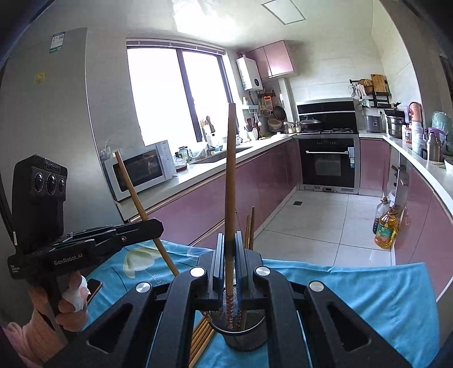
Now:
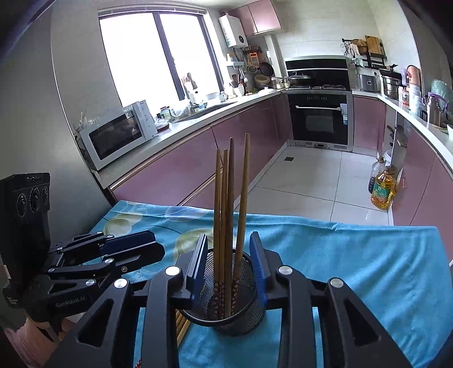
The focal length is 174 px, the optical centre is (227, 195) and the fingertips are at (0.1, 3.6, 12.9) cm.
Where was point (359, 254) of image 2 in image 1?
[350, 290]
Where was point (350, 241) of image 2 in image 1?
[342, 280]
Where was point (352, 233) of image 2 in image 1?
[345, 274]
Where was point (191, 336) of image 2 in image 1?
[209, 351]
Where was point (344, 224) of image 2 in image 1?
[338, 268]
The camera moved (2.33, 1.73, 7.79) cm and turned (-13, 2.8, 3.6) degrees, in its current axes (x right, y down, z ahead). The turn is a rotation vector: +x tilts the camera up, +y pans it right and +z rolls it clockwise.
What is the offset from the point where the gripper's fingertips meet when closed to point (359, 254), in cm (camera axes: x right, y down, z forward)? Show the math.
Match in image 1: (350, 290)
Lens distortion: too large to triangulate
Estimated depth ≈ 20.6 cm
Right of the camera ≈ 21.1 cm
Down from the camera ≈ 9.3 cm
Offset = (right, down, depth) − fingertips = (21.1, 9.3, 20.6) − (0.1, 3.6, 12.9) = (21.0, 5.7, 7.7) cm
Would closing now pinch that exact spot? no
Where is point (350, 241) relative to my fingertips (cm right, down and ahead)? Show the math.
Match in image 1: (342, 280)
Lens distortion: too large to triangulate
Estimated depth ≈ 23.1 cm
Right of the camera ≈ 20.7 cm
Down from the camera ≈ 7.6 cm
Offset = (right, down, depth) − fingertips = (20.7, 7.6, 23.1) − (0.1, 3.6, 12.9) = (20.6, 4.0, 10.2) cm
Would closing now pinch that exact spot? no
